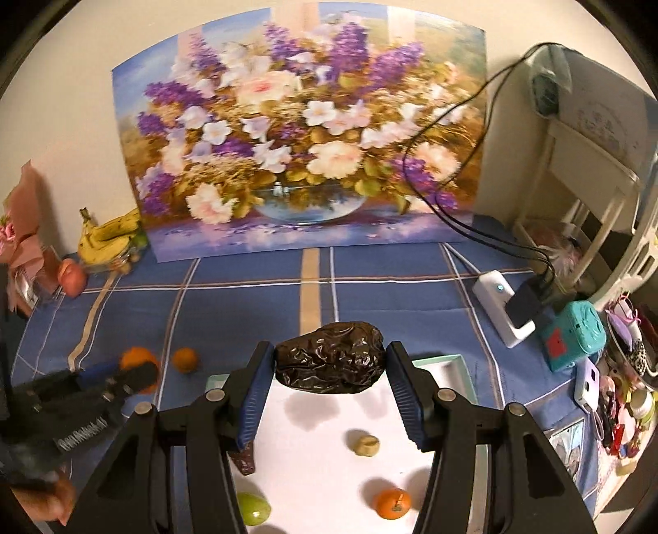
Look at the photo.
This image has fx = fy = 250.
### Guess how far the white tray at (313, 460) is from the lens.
21.3 cm

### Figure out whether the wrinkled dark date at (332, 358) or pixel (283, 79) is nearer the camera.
The wrinkled dark date at (332, 358)

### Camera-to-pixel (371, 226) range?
38.7 cm

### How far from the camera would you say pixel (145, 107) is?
23.4 cm

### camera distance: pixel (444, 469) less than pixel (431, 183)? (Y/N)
Y

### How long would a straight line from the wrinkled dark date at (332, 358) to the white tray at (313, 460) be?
18.3 cm

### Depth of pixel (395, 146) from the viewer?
30.8 cm

